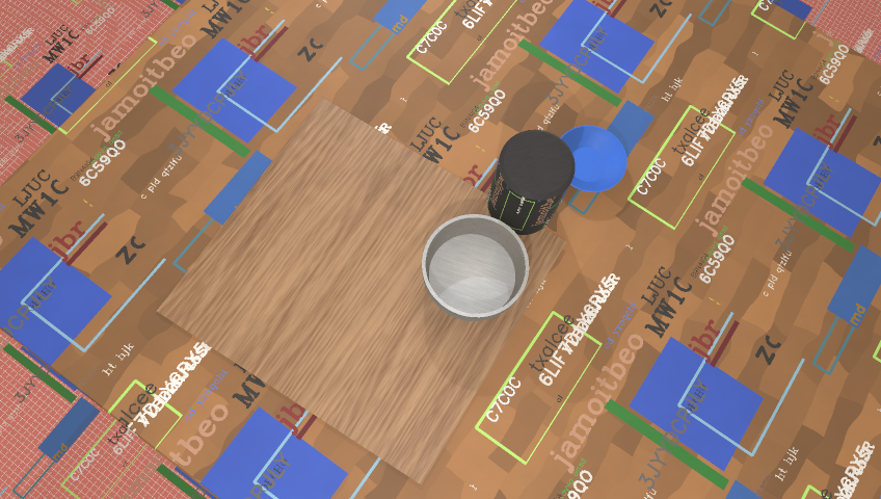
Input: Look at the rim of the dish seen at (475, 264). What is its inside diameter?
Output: 0.10 m
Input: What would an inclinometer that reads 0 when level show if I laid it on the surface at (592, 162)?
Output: 0°
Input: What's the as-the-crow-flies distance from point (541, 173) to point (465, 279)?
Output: 0.15 m
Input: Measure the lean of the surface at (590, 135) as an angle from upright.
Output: 49°
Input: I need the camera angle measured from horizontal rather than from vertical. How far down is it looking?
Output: 72°
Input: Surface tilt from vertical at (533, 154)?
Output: 90°
